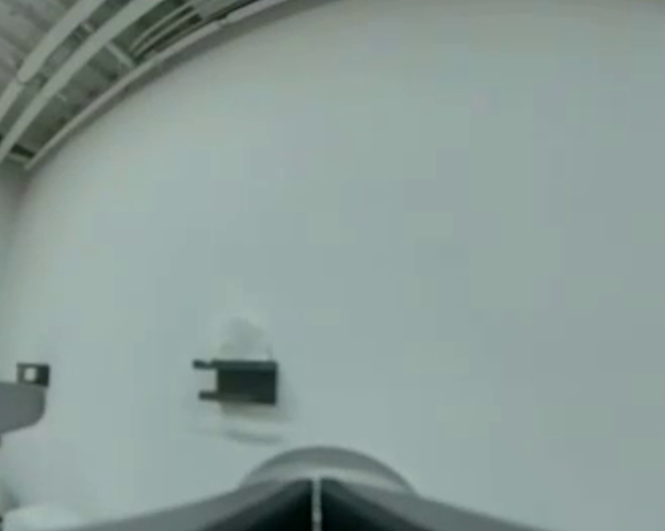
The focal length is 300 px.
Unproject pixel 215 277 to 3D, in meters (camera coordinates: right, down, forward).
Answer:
(-0.314, 0.026, 0.783)

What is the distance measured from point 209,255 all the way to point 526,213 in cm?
78.5

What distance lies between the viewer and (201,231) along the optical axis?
2.833 feet

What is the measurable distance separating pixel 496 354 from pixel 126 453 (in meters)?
1.037

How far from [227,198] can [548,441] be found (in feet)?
3.187

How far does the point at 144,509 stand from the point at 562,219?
4.286 ft

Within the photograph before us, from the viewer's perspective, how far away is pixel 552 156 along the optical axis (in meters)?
0.618

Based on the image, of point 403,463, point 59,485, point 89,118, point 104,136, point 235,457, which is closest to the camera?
point 403,463

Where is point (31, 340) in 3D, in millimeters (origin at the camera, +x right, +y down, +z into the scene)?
(-1517, 300, 1095)

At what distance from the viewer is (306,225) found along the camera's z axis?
2.447 feet

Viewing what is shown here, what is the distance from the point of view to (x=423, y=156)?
715mm

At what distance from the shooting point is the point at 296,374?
619 mm

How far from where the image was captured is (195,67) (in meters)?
1.283

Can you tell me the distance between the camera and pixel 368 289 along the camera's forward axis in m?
0.638

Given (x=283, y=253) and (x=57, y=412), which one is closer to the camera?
(x=283, y=253)

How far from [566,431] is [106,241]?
5.007 ft

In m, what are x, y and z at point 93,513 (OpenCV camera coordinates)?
(-0.841, 0.828, 0.649)

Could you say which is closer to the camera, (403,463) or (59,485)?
(403,463)

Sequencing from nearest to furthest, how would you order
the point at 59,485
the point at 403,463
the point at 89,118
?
the point at 403,463, the point at 59,485, the point at 89,118

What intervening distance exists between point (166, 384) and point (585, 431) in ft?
3.217

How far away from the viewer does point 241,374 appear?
2.134 feet

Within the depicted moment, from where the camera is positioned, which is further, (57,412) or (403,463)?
(57,412)

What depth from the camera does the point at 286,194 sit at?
0.802 meters
